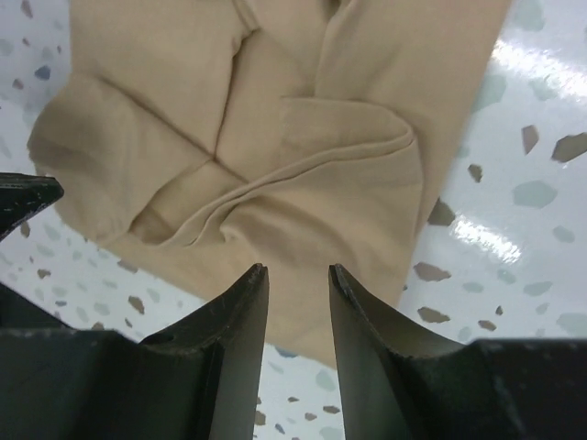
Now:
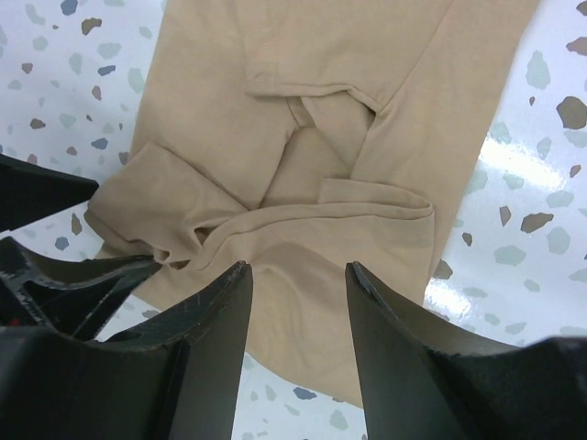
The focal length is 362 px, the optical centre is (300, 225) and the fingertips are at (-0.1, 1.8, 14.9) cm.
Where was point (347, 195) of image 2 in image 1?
[312, 121]
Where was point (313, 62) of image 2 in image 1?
out of view
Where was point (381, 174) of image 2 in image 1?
[352, 87]
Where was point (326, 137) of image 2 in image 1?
[278, 41]
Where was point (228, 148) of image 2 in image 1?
[171, 69]
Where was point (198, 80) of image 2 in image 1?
out of view
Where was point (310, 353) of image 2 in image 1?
[281, 315]
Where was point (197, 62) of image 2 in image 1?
out of view
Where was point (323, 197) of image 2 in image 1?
[285, 124]
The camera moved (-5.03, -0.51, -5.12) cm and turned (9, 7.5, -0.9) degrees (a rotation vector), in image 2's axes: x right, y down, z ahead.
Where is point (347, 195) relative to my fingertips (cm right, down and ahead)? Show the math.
Match in image 1: (312, 121)
Lens distortion: small
Corrected for the turn = (312, 121) rotated by (-9, -7.5, 0.9) degrees = (266, 180)
Parallax in x = 266 - 347 = -81 px
Pixels from centre = 266 - 300 = -34 px
Depth = (focal length * move right - pixels from centre * move ahead) / parallax = (362 * (-5.03) - (-34) * (-5.12)) / (-81) = (-1820.86 - 174.08) / (-81) = -1994.94 / (-81) = 24.6 cm
Right of the camera = (x - centre x) * depth / focal length = (347 - 300) * 24.6 / 362 = 3.2 cm
Down from the camera = (y - centre y) * depth / focal length = (195 - 225) * 24.6 / 362 = -2.0 cm
Offset = (right, down, depth) - fingertips = (3.2, -2.0, 24.6) - (-0.1, 1.8, 14.9) = (3.3, -3.8, 9.7) cm
Would closing now pinch that exact spot? no
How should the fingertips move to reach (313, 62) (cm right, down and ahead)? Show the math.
Match in image 1: out of view, so can't triangulate
Estimated depth ~ 22.4 cm
Right of the camera = (x - centre x) * depth / focal length = (313 - 300) * 22.4 / 362 = 0.8 cm
Down from the camera = (y - centre y) * depth / focal length = (62 - 225) * 22.4 / 362 = -10.1 cm
Offset = (right, down, depth) - fingertips = (0.8, -10.1, 22.4) - (-0.1, 1.8, 14.9) = (0.9, -11.9, 7.5) cm
Would closing now pinch that exact spot? no
